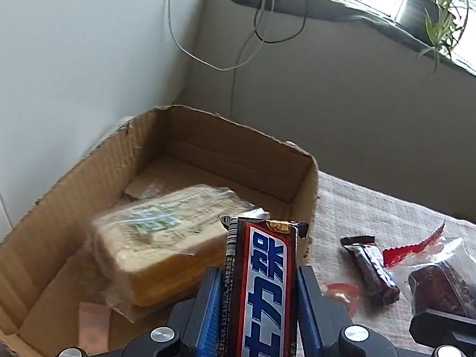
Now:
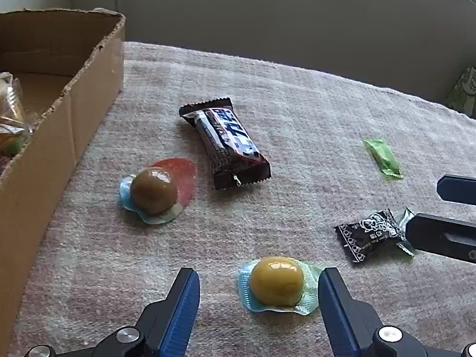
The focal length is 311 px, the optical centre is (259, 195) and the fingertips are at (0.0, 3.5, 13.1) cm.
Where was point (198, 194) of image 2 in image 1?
[358, 309]
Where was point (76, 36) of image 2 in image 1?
[263, 158]
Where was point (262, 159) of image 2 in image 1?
[397, 289]
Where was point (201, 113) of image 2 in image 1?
[360, 249]
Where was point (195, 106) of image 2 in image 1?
[351, 239]
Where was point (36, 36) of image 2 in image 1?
[216, 140]
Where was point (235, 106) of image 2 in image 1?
[375, 242]
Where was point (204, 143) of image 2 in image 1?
[362, 272]
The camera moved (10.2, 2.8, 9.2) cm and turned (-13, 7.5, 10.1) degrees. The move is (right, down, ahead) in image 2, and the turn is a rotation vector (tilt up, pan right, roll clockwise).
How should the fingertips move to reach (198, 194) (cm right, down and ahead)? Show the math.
In image 1: (358, 309)
Lens distortion: too large to triangulate
Depth by eye ≈ 18.9 cm
Right of the camera = (x - centre x) · depth / focal length = (198 - 259) · 18.9 / 311 = -3.7 cm
Down from the camera = (y - centre y) · depth / focal length = (194 - 195) · 18.9 / 311 = -0.1 cm
Offset = (right, down, depth) - fingertips = (-3.7, -0.1, 18.9) - (0.0, 3.5, 13.1) = (-3.7, -3.6, 5.8) cm
Would closing now pinch that exact spot? no
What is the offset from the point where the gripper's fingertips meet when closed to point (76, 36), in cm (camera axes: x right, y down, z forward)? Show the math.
In image 1: (263, 158)
Lens distortion: too large to triangulate
Depth by eye ≈ 19.6 cm
Right of the camera ≈ -14.8 cm
Down from the camera ≈ -12.9 cm
Offset = (right, down, depth) - fingertips = (-14.8, -12.9, 19.6) - (0.0, 3.5, 13.1) = (-14.8, -16.4, 6.5) cm
Would closing now pinch that exact spot? no
